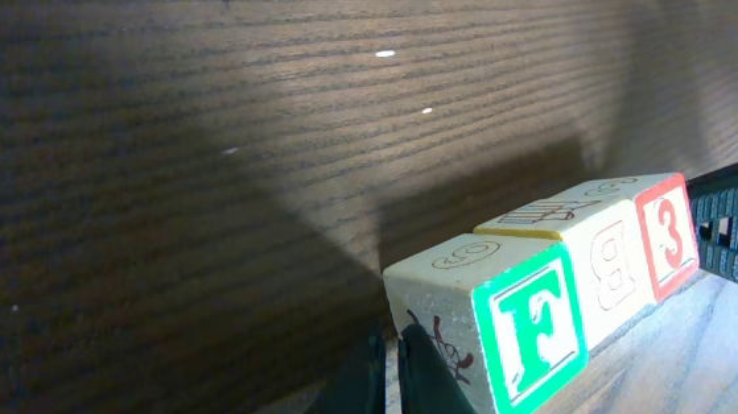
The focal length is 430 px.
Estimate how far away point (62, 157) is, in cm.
6.9
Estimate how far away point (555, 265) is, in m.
0.091
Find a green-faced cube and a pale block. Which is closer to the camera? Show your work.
Green-faced cube: pixel (482, 288), depth ≈ 8.0 cm
Pale block: pixel (593, 224), depth ≈ 10.0 cm
Compare the depths: 8.0 < 10.0
Answer: green-faced cube
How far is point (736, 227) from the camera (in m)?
0.131
